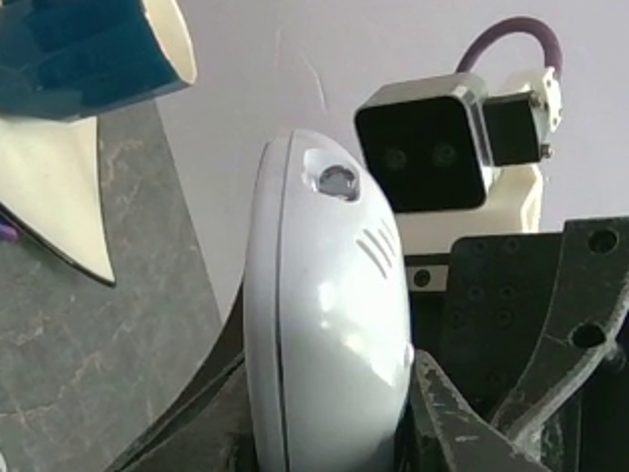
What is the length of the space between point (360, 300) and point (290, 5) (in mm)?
802

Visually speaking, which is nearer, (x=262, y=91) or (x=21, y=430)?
(x=21, y=430)

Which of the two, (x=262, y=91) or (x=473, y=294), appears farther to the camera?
(x=262, y=91)

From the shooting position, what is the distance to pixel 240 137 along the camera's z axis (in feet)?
2.800

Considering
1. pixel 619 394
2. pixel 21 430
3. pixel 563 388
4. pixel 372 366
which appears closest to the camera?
pixel 372 366

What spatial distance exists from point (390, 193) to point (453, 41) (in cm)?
58.8

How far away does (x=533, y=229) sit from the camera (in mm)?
264

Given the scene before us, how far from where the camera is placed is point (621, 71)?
2.605ft

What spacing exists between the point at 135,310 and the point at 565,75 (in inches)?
19.39

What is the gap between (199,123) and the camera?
860mm

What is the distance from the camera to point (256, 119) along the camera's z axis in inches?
33.52

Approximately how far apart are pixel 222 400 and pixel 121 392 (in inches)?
17.40

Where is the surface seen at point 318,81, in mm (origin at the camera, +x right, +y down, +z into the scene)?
(5, -163, 843)

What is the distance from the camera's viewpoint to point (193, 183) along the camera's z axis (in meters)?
0.859

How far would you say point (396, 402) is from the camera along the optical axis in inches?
3.88

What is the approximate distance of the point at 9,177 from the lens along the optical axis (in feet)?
1.516

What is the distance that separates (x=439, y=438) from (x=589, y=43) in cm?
78.2

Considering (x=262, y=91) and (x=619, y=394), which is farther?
(x=262, y=91)

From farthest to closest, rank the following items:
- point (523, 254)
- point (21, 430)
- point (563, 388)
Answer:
point (21, 430), point (523, 254), point (563, 388)

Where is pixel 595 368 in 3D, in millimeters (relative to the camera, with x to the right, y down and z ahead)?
(75, 35, 205)

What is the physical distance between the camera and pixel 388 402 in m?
0.097

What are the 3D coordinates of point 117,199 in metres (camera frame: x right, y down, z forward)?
(-0.158, -0.029, 0.644)

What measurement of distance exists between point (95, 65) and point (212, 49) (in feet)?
1.402
